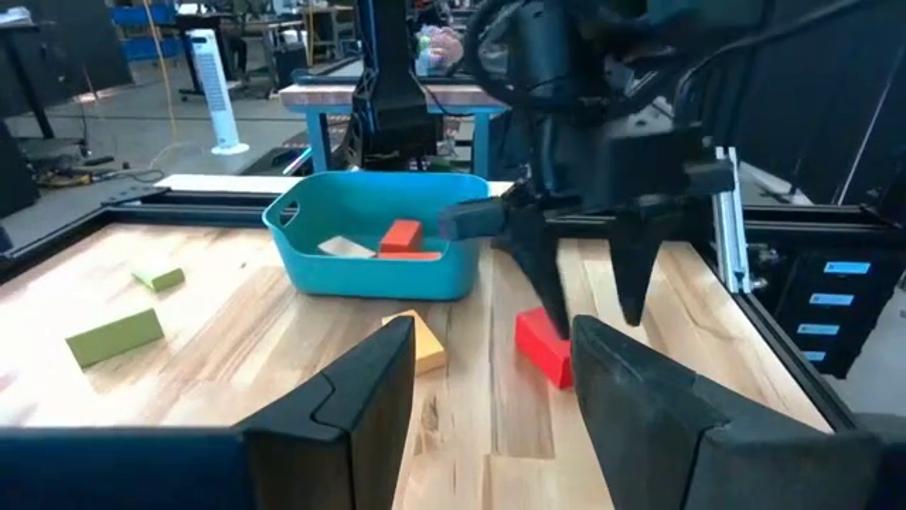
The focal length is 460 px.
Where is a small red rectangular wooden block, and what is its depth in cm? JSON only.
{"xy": [401, 241], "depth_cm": 47.2}
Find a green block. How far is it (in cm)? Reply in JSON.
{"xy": [136, 330], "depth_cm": 37.3}
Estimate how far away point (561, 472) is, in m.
0.27
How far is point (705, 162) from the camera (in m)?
0.27
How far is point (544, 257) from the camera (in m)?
0.27
